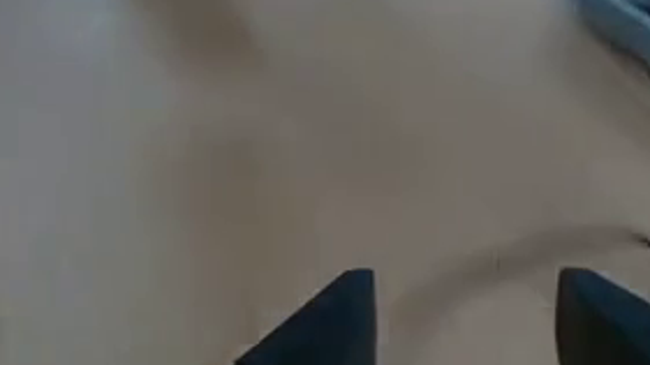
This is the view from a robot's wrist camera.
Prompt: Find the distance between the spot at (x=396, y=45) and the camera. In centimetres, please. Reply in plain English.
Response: Estimated at 30.5 centimeters.

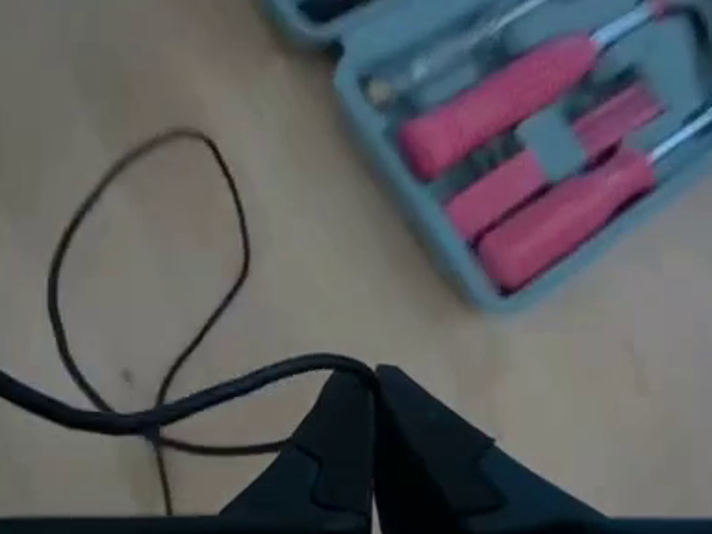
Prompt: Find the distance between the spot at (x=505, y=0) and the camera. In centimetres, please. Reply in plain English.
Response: Estimated at 27.0 centimeters.

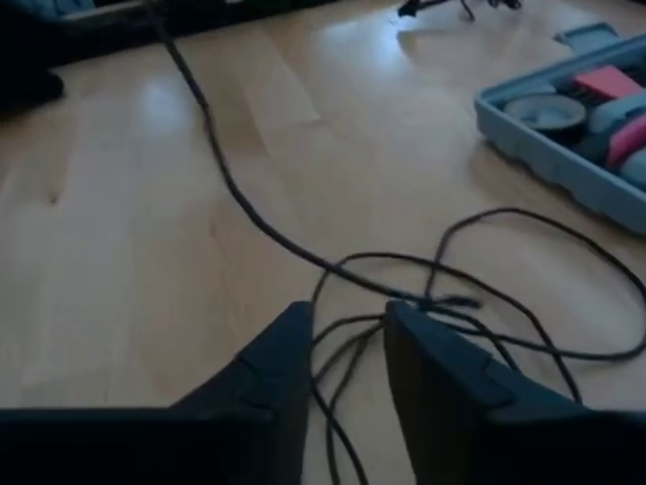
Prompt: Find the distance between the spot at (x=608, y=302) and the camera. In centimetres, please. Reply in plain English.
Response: Estimated at 17.3 centimeters.

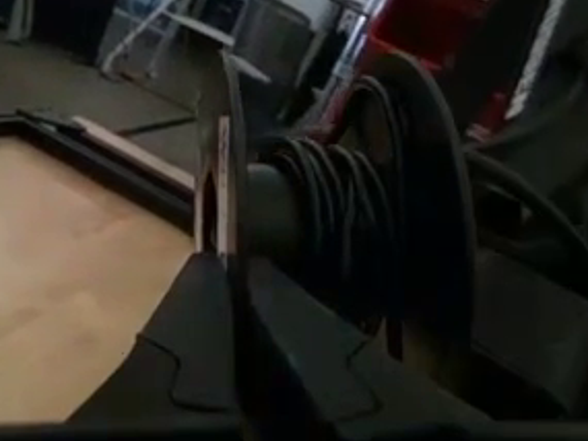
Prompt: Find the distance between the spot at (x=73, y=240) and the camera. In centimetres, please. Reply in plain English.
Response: Estimated at 52.7 centimeters.

